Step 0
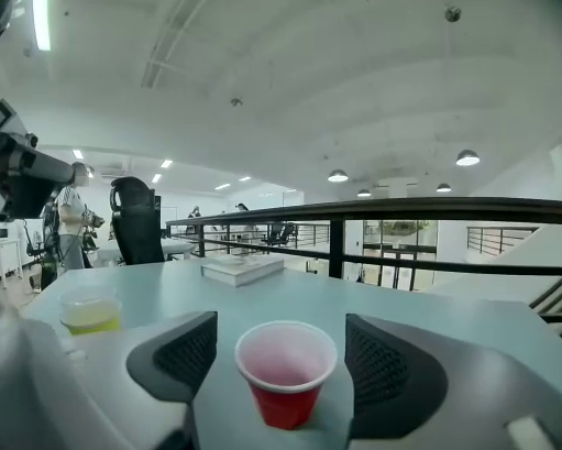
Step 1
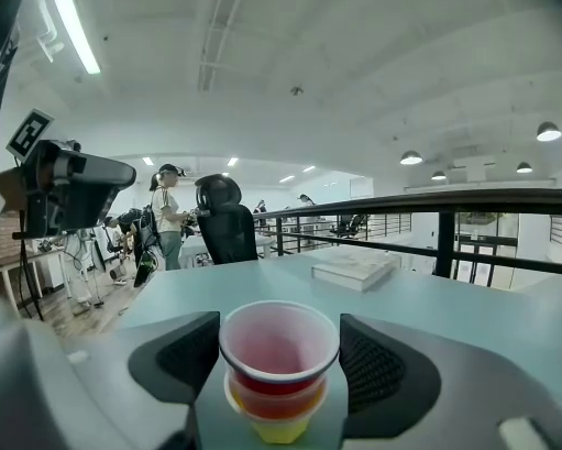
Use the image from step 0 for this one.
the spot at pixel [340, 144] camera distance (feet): 15.2
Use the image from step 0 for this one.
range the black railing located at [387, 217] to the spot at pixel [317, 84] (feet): 11.4
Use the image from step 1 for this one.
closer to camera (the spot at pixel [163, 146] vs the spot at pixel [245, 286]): spot at pixel [245, 286]
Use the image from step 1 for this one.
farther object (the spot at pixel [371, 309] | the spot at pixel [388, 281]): spot at pixel [388, 281]
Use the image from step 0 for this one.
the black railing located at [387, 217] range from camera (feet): 1.9
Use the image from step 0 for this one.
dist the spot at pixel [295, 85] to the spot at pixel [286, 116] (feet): 3.4
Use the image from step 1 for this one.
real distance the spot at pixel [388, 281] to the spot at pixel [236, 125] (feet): 11.4
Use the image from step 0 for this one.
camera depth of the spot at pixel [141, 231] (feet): 2.1
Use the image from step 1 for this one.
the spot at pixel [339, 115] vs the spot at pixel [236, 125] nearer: spot at pixel [236, 125]
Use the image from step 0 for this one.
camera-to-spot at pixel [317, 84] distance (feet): 8.9
